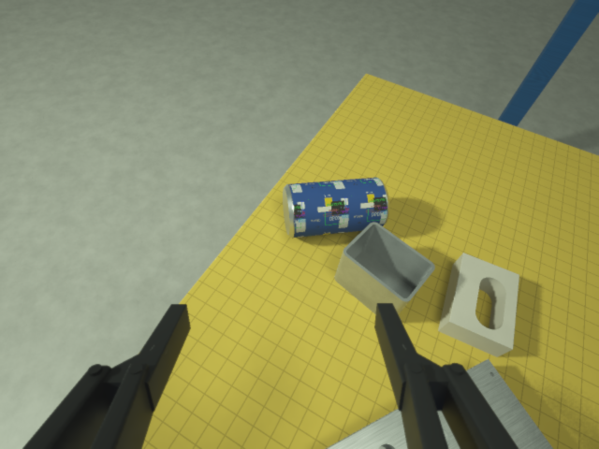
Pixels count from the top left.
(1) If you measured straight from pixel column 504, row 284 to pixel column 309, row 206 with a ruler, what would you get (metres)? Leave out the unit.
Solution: 0.237
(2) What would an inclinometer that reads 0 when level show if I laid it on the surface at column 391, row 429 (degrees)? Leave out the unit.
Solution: 0
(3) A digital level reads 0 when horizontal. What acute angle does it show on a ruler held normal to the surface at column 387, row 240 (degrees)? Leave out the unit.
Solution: 0
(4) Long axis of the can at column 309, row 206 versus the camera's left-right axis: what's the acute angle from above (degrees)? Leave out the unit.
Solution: 10
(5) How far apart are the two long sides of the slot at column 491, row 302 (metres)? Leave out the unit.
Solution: 0.029
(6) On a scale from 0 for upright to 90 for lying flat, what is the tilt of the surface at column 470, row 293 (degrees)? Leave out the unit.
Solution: 90
